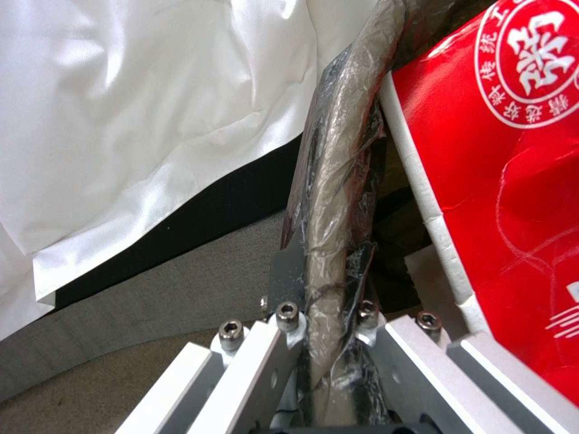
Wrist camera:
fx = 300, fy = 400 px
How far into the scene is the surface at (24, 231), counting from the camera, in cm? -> The camera is 22.4 centimeters from the surface at (24, 231).
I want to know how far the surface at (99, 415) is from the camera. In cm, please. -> 49.7 centimeters or so.
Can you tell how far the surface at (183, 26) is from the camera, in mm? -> The camera is 220 millimeters from the surface at (183, 26).
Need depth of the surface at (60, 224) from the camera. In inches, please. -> I'd say 9.2 inches.
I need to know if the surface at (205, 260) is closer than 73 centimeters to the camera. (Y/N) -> Y
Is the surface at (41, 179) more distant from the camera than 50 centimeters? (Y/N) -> N
